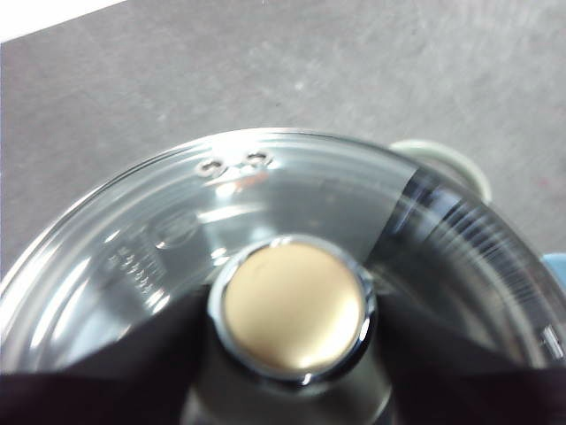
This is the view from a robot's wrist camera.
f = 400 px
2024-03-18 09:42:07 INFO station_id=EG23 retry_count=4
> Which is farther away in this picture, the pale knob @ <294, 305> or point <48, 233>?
point <48, 233>
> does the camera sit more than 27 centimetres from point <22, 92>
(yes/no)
yes
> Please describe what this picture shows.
A clear round lid with a tan-topped, shiny-rimmed knob is seen close up over a grey surface, with dark blurry shapes at the bottom edge.
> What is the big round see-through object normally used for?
It is used to cover a pot or pan while cooking.
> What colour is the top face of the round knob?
Light tan
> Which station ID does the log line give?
EG23
